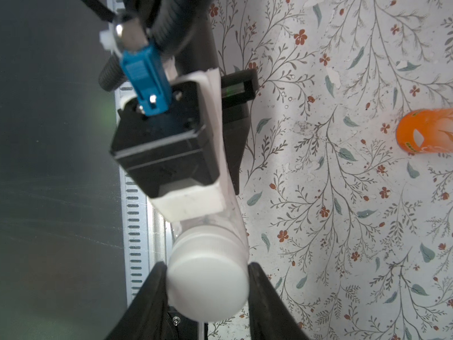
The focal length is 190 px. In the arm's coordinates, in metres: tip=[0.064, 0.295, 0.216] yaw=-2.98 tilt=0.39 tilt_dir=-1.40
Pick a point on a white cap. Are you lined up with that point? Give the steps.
White cap: pixel (207, 273)
Spot straight below the gripper: (208, 275)
Error right in the picture ≈ 0.000 m
Error up in the picture ≈ 0.011 m
Picture right, in the arm's axes = (cos(yaw), sin(yaw)) = (cos(-2.98), sin(-2.98)) = (-0.987, -0.161)
Picture up, in the arm's axes = (-sin(yaw), cos(yaw)) = (0.161, -0.987)
Move = error right * picture right + error up * picture up = 0.000 * (-0.987, -0.161) + 0.011 * (0.161, -0.987) = (0.002, -0.011) m
Goal = tip + move = (0.064, 0.295) + (0.002, -0.011) = (0.066, 0.284) m
Distance to move = sqrt(0.002^2 + (-0.011)^2) = 0.011 m
Lined up (within 0.02 m)? 0.011 < 0.02, so yes
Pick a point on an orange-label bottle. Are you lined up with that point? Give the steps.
Orange-label bottle: pixel (420, 137)
Spot straight below the gripper: (208, 275)
Error right in the picture ≈ 0.281 m
Error up in the picture ≈ 0.078 m
Picture right, in the arm's axes = (cos(yaw), sin(yaw)) = (cos(-2.98), sin(-2.98)) = (-0.987, -0.161)
Picture up, in the arm's axes = (-sin(yaw), cos(yaw)) = (0.161, -0.987)
Move = error right * picture right + error up * picture up = 0.281 * (-0.987, -0.161) + 0.078 * (0.161, -0.987) = (-0.265, -0.122) m
Goal = tip + move = (0.064, 0.295) + (-0.265, -0.122) = (-0.201, 0.173) m
Distance to move = sqrt((-0.265)^2 + (-0.122)^2) = 0.292 m
Lined up (within 0.02 m)? 0.292 >= 0.02, so no
